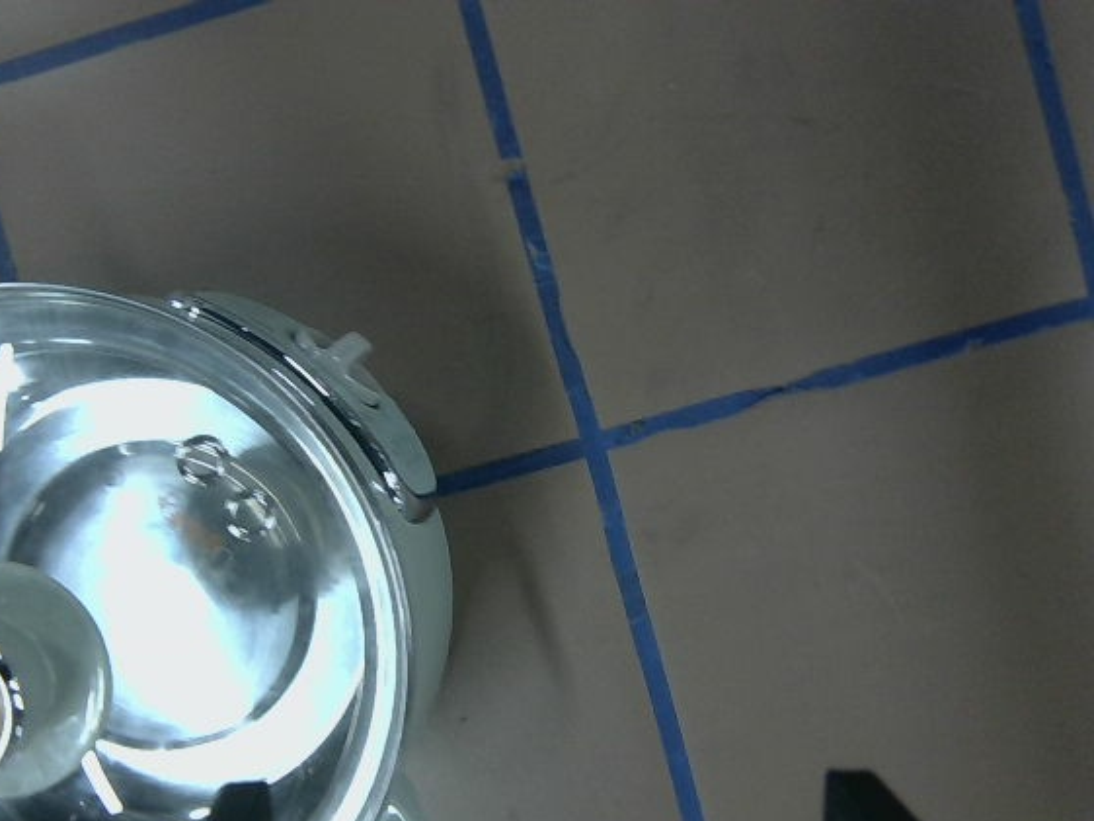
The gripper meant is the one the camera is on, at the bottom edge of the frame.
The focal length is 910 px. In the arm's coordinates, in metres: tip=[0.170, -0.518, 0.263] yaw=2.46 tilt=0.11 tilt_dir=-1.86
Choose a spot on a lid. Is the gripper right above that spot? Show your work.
Lid: pixel (125, 605)
Spot straight below the gripper: (527, 587)
Error right in the image ≈ -0.171 m
Error up in the image ≈ 0.001 m
Image right, in the arm's axes = (cos(yaw), sin(yaw)) = (cos(2.46), sin(2.46)) = (-0.777, 0.630)
Image up, in the arm's axes = (-sin(yaw), cos(yaw)) = (-0.630, -0.777)
Move = error right · image right + error up · image up = -0.171 · (-0.777, 0.630) + 0.001 · (-0.630, -0.777) = (0.132, -0.109) m
Target = tip + move = (0.170, -0.518) + (0.132, -0.109) = (0.302, -0.627) m
Length of the move = √(0.132² + (-0.109)²) = 0.171 m
Lined up (within 0.02 m)? 0.171 ≥ 0.02, so no
